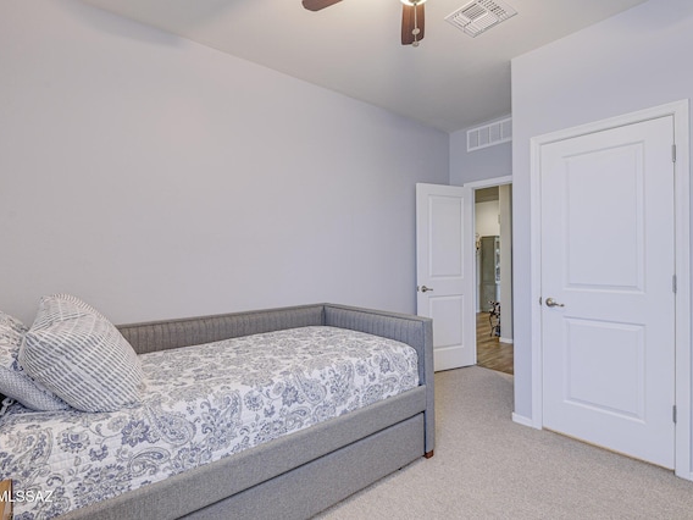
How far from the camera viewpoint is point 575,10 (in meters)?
2.31

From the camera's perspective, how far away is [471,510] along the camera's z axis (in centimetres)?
184

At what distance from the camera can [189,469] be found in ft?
4.66

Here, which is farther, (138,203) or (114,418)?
(138,203)

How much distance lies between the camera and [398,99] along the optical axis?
11.7 feet

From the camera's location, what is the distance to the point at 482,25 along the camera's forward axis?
7.90 feet

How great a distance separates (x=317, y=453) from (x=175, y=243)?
1.62m

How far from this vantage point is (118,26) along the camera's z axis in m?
2.28

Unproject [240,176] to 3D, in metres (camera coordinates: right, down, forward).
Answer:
(-0.80, -0.63, 2.83)

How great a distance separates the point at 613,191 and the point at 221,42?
9.08ft

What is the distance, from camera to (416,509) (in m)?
1.84

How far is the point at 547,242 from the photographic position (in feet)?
8.90

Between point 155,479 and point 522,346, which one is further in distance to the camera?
point 522,346

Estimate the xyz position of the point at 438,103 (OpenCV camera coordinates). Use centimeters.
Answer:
(89, -151, 365)

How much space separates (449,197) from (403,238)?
771mm

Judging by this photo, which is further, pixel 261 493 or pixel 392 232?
pixel 392 232

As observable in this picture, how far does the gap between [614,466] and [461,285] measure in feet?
7.42

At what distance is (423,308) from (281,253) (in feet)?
5.72

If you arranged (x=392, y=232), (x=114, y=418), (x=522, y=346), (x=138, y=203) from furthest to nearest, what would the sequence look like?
(x=392, y=232) → (x=522, y=346) → (x=138, y=203) → (x=114, y=418)

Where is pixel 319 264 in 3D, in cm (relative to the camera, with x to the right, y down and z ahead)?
(-24, 4, 330)

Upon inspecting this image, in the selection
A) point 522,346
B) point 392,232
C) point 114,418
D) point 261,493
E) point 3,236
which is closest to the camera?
point 114,418

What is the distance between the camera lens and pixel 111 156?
227cm

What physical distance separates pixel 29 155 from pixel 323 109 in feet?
7.10
